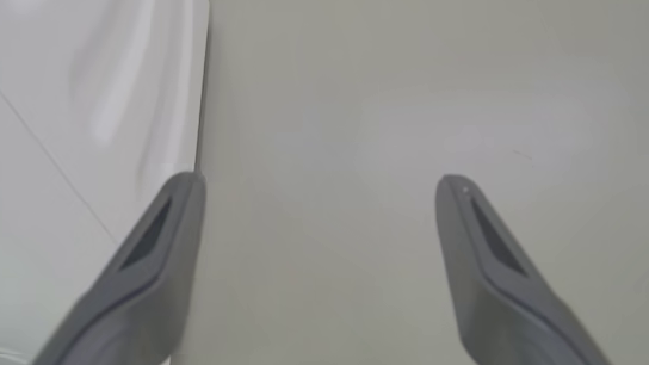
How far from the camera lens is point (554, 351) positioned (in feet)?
0.244

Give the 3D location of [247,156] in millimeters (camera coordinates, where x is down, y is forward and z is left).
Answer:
(-29, 612, 84)

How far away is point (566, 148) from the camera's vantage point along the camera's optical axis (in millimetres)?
577

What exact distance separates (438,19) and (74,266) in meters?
0.536

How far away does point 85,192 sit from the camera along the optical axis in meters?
0.313

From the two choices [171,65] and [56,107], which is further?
[171,65]

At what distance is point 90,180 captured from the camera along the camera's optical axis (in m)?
0.320

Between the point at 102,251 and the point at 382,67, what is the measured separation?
1.396 feet

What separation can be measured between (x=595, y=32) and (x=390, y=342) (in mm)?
424

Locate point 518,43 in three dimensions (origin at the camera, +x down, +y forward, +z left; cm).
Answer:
(-15.9, 66.3, -21.6)

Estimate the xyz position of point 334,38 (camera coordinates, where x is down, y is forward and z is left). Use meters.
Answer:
(-0.176, 0.703, -0.009)

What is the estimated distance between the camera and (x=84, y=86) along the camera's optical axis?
1.050 feet

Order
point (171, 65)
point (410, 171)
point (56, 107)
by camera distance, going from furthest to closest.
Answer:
point (410, 171)
point (171, 65)
point (56, 107)

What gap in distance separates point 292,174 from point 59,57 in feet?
1.060

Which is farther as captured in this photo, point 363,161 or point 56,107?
point 363,161

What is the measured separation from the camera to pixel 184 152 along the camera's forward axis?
0.518 metres

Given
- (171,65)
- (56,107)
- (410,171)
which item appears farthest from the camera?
(410,171)

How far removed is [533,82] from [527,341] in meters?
0.598

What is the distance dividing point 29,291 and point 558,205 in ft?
1.435

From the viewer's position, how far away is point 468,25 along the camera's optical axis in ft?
2.259

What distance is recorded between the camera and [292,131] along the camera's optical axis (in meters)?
0.626

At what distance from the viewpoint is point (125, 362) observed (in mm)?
74

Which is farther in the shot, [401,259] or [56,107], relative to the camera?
[401,259]
